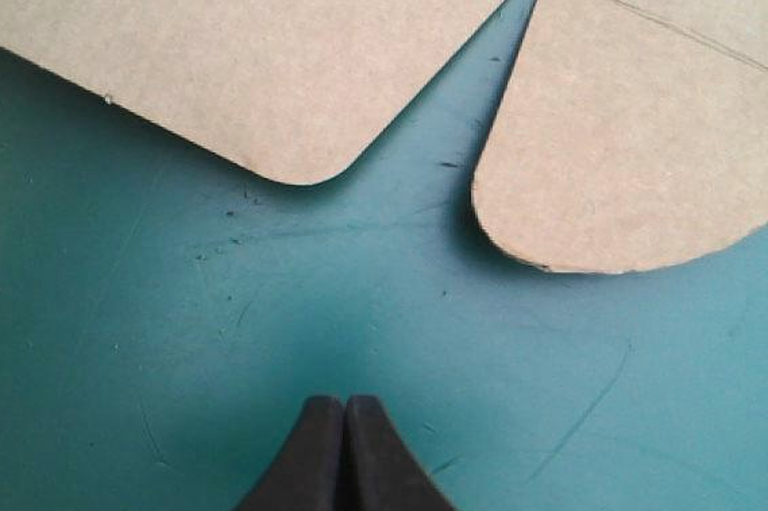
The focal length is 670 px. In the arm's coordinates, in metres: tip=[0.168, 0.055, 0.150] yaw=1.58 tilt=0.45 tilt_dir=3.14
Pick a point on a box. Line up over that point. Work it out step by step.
Box: pixel (243, 72)
Going straight down, the gripper lands at: (336, 402)
Offset right in the image ≈ -0.027 m
Offset up in the image ≈ 0.089 m
Image right, in the arm's axes = (cos(yaw), sin(yaw)) = (cos(1.58), sin(1.58)) = (-0.009, 1.000)
Image up, in the arm's axes = (-sin(yaw), cos(yaw)) = (-1.000, -0.009)
Move = offset right · image right + offset up · image up = -0.027 · (-0.009, 1.000) + 0.089 · (-1.000, -0.009) = (-0.089, -0.028) m
Goal = tip + move = (0.168, 0.055) + (-0.089, -0.028) = (0.079, 0.027) m
Distance to move = √((-0.089)² + (-0.028)²) = 0.093 m
Lined up before moving (within 0.02 m)? 0.093 ≥ 0.02, so no
